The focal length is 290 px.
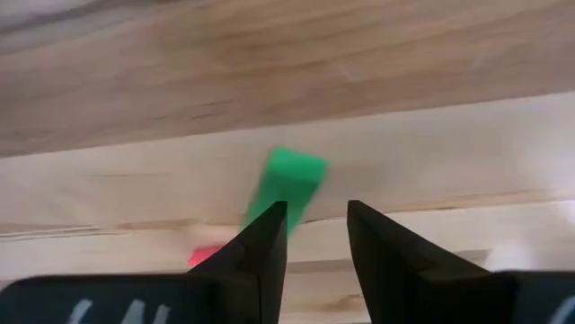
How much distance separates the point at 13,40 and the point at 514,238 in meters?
0.20

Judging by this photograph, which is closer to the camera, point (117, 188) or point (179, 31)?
point (179, 31)

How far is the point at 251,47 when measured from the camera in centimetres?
8.1

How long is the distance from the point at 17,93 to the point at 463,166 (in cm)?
15.5

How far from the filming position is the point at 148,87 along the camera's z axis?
0.09 m

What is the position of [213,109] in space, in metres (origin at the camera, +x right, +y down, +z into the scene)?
(-0.026, -0.017, 0.095)

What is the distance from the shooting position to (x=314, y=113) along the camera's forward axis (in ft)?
0.31

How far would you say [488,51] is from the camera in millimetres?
79

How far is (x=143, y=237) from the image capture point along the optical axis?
147 millimetres

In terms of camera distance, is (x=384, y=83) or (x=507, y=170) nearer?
(x=384, y=83)

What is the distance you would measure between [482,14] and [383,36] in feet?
0.08

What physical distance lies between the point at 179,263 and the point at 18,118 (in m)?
0.10

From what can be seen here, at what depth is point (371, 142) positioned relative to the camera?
10.2 centimetres

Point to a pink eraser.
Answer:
(204, 256)

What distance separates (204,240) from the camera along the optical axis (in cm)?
14.7

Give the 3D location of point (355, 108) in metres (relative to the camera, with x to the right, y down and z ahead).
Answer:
(0.020, -0.017, 0.093)

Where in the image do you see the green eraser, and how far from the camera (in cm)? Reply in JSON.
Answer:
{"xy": [287, 186], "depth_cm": 11.8}

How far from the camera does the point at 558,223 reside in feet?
0.42

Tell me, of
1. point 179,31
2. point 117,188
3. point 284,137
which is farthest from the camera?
point 117,188
